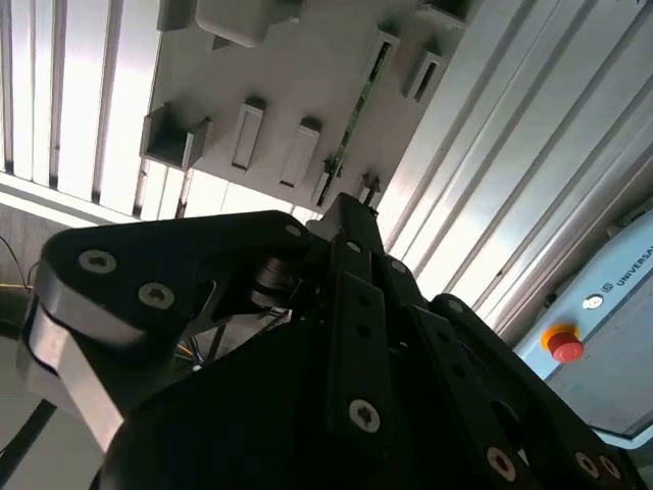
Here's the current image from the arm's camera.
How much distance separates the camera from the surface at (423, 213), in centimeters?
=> 37.5 centimetres.
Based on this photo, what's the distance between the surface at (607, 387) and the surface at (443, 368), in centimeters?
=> I'd say 47.2 centimetres.
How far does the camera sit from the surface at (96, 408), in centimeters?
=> Estimated at 6.9 centimetres.
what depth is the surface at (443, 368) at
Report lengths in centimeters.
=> Depth: 8.5 centimetres.
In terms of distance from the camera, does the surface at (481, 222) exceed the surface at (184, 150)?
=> Yes
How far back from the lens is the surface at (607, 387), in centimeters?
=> The surface at (607, 387) sits about 43.7 centimetres away.
